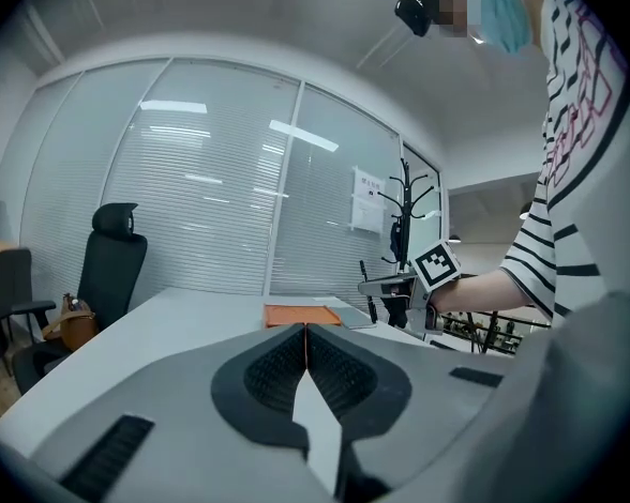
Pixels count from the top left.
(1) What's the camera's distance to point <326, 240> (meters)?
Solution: 1.072 meters
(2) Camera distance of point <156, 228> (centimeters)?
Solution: 63.8 centimeters
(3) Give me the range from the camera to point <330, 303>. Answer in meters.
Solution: 0.929 meters
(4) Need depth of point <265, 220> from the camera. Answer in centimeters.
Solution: 89.3 centimeters
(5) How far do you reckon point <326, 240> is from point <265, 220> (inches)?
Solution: 16.4 inches
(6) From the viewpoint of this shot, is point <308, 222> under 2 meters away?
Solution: yes
